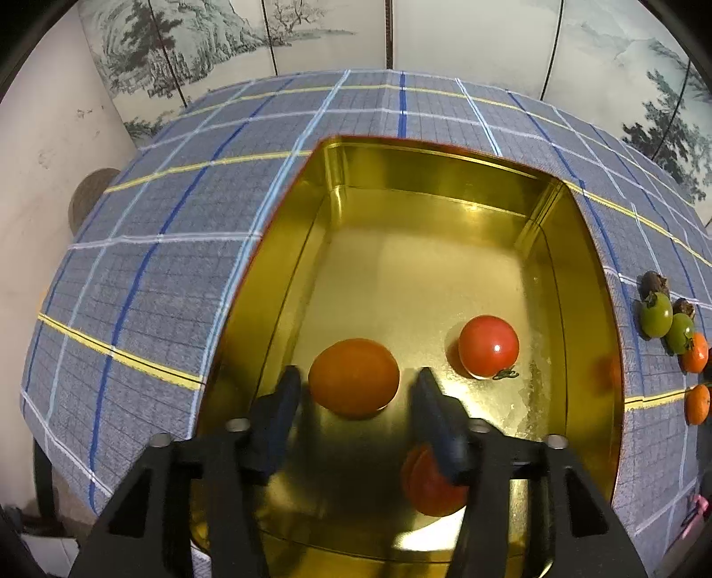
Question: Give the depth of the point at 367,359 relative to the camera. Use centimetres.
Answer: Approx. 11.0 cm

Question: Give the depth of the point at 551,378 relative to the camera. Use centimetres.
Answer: Approx. 12.7 cm

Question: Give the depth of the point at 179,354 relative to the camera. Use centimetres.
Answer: Approx. 14.6 cm

